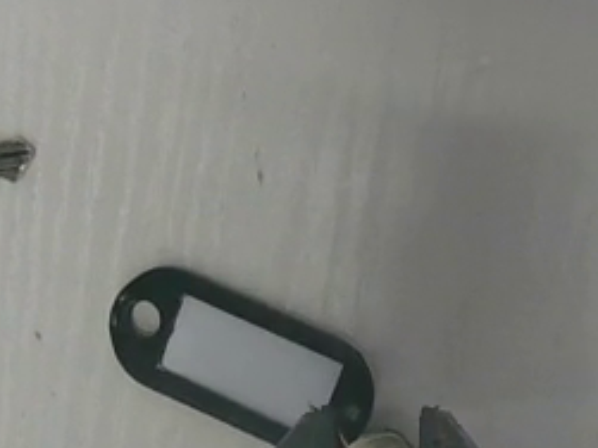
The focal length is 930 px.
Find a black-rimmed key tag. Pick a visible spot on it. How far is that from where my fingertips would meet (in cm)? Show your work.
Where the fingertips would meet: pixel (375, 432), depth: about 14.9 cm
Black-rimmed key tag: pixel (208, 346), depth: about 16.3 cm
Ahead = object depth - fingertip depth = 16.3 - 14.9 = 1.4 cm
Right of the fingertips: about -2.9 cm
Down from the fingertips: about -1.3 cm
Total distance = sqrt(ahead^2 + right^2 + down^2) = sqrt(1.4^2 + (-2.9)^2 + (-1.3)^2) = 3.5 cm
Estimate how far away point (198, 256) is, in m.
0.160
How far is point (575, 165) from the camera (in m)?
0.147
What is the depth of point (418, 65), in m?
0.148
